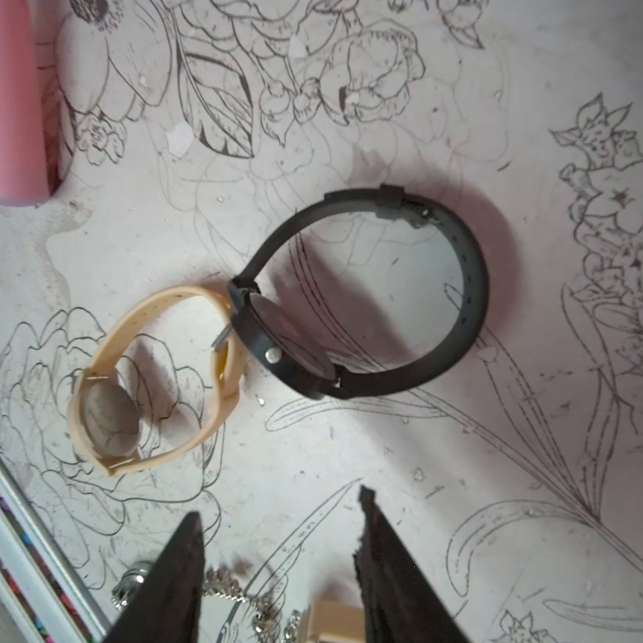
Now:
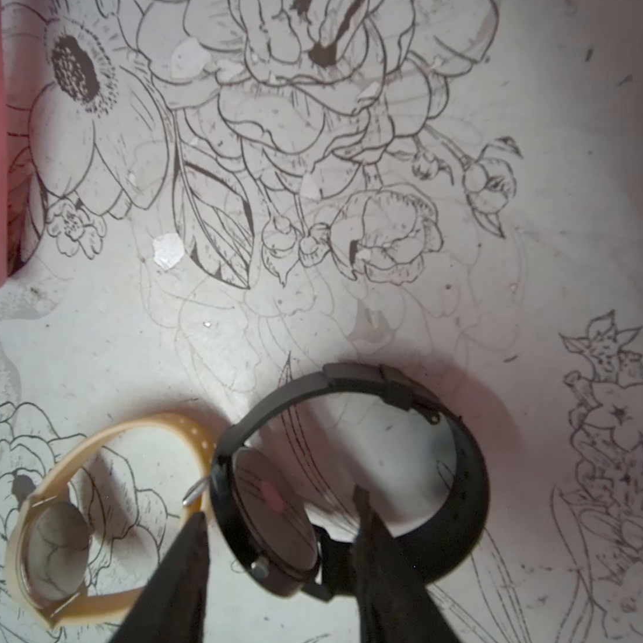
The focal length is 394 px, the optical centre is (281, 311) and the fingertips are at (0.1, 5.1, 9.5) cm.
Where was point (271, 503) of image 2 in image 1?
[287, 330]
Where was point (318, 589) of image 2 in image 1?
[337, 390]
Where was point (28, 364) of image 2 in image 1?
[73, 271]
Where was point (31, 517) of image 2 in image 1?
[85, 387]
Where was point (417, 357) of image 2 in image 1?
[413, 184]
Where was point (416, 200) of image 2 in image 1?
[395, 33]
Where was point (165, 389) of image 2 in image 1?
[191, 269]
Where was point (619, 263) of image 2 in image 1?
[600, 44]
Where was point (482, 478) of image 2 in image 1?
[480, 266]
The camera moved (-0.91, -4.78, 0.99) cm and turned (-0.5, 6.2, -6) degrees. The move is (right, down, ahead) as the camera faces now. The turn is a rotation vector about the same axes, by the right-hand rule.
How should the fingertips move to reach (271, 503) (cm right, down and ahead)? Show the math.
In image 1: (287, 330)
Lens distortion: small
Corrected for the turn = (287, 330) rotated by (0.5, -6.2, 6) degrees = (242, 325)
Disparity in y = 325 − 503 = -178 px
Pixels from centre = 325 − 311 = 14 px
Depth = (focal length × move down − pixels from centre × move ahead) ÷ disparity = (394 × (-4.78) − 14 × 0.99) ÷ (-178) = (-1883.32 − 13.86) ÷ (-178) = -1897.18 ÷ (-178) = 10.7 cm
Right of the camera ≈ -0.2 cm
Down from the camera ≈ 4.8 cm
From the fingertips = (right, down, depth) − fingertips = (-0.2, 4.8, 10.7) − (0.1, 5.1, 9.5) = (-0.3, -0.3, 1.2) cm
Between the fingers? maybe
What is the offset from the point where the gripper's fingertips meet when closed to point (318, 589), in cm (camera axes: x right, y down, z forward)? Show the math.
In image 1: (337, 390)
Lens distortion: small
Corrected for the turn = (337, 390) rotated by (0.5, -6.2, 6) degrees = (286, 389)
Disparity in y = 389 − 589 = -200 px
Pixels from centre = 389 − 311 = 78 px
Depth = (focal length × move down − pixels from centre × move ahead) ÷ disparity = (394 × (-4.78) − 78 × 0.99) ÷ (-200) = (-1883.32 − 77.22) ÷ (-200) = -1960.54 ÷ (-200) = 9.8 cm
Right of the camera ≈ 0.9 cm
Down from the camera ≈ 6.5 cm
From the fingertips = (right, down, depth) − fingertips = (0.9, 6.5, 9.8) − (0.1, 5.1, 9.5) = (0.8, 1.4, 0.3) cm
Between the fingers? maybe
